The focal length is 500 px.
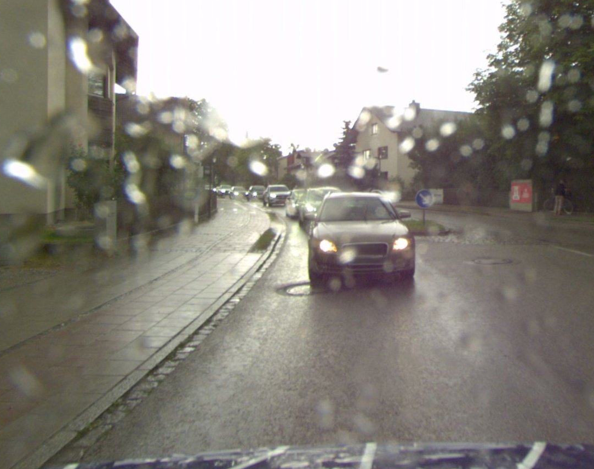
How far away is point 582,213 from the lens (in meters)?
20.0

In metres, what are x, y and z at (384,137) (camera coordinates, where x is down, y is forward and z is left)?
(-10.33, 51.71, -9.66)

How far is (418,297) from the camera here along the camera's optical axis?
24.0 feet

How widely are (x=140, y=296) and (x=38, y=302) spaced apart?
1303 millimetres

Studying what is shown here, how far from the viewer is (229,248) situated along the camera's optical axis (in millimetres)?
13183

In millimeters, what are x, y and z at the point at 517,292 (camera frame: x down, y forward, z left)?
(878, 7194, -3377)

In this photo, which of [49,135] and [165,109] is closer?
[49,135]

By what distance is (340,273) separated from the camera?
7379mm

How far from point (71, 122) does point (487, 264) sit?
48.9 ft

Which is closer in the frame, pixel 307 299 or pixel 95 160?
pixel 307 299

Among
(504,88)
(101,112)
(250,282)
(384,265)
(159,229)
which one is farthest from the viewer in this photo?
(101,112)

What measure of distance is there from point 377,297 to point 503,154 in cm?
1746

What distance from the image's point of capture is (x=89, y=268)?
10437 millimetres

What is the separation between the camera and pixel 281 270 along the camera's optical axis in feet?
33.8

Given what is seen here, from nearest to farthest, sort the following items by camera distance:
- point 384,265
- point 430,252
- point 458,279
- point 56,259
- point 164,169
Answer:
point 384,265 < point 458,279 < point 56,259 < point 430,252 < point 164,169

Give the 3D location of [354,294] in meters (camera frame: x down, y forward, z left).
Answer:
(0.90, 7.62, -0.95)

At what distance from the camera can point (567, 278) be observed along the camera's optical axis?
7.93 m

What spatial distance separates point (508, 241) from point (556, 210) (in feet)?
30.2

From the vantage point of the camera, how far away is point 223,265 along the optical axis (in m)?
10.8

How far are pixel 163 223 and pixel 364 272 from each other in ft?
29.7

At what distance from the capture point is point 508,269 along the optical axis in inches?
352

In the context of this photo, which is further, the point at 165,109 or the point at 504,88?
the point at 165,109

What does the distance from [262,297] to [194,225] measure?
11.7 meters
